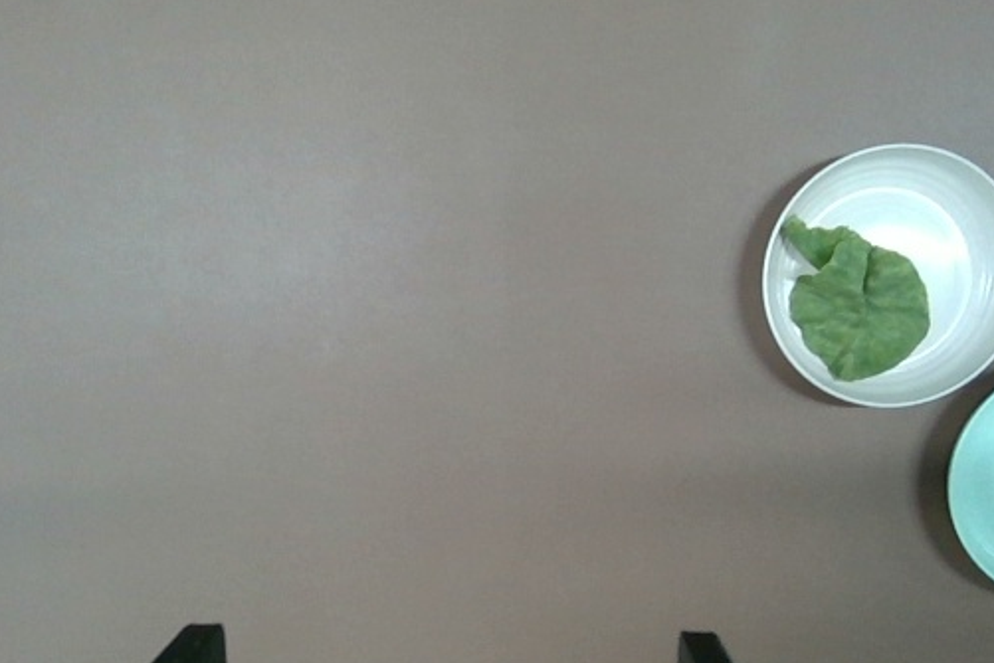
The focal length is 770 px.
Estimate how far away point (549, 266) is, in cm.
61.0
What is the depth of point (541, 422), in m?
0.625
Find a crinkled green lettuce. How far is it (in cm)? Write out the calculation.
Pixel: (862, 311)
Opposite edges: (851, 230), (866, 376)
Size in the image = sqrt((866 - 851)**2 + (376 - 230)**2) = 147 px
Real size ~ 11.3 cm
Distance = focal length * real size / size in the image = 770 * 11.3 / 147 = 59.2 cm
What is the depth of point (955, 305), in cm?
59.2
